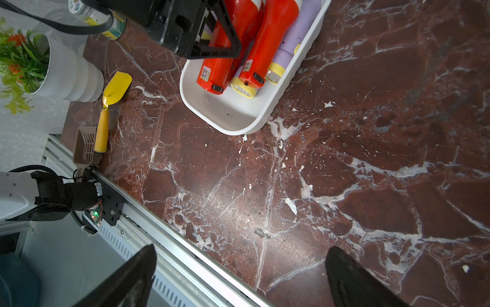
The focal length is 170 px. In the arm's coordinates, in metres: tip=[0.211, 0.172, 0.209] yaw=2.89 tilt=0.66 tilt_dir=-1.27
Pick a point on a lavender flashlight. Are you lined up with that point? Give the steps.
Lavender flashlight: pixel (293, 37)
Where the gripper would land if it went straight down: (287, 198)
Offset right in the image ≈ 0.019 m
Offset up in the image ≈ 0.223 m
Image right, in the arm's axes = (cos(yaw), sin(yaw)) = (cos(2.89), sin(2.89)) = (-0.969, 0.249)
Image up, in the arm's axes = (-sin(yaw), cos(yaw)) = (-0.249, -0.969)
Move = offset right × image right + offset up × image up = 0.019 × (-0.969, 0.249) + 0.223 × (-0.249, -0.969) = (-0.074, -0.211) m
New position = tip + move = (0.211, 0.172) + (-0.074, -0.211) = (0.137, -0.039) m
Distance to move = √((-0.074)² + (-0.211)²) = 0.224 m
Lined up (within 0.02 m)? 0.224 ≥ 0.02, so no
